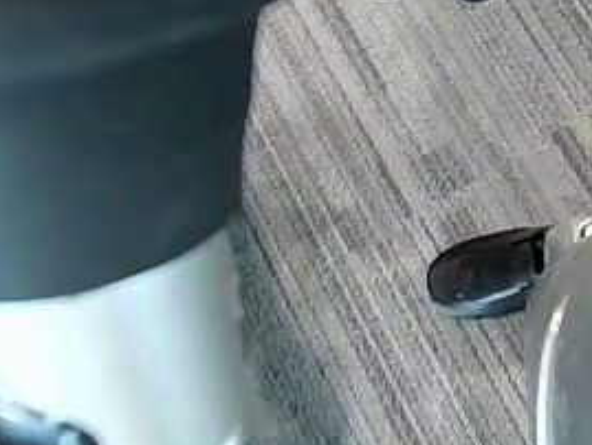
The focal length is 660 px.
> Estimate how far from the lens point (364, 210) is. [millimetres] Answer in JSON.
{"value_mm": 583}
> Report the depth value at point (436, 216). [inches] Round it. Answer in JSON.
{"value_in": 22}
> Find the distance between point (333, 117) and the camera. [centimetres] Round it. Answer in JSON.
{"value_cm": 60}
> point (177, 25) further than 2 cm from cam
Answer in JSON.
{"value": true}
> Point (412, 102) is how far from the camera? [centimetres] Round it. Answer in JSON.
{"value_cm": 58}
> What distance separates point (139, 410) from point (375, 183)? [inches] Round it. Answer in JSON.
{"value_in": 21}
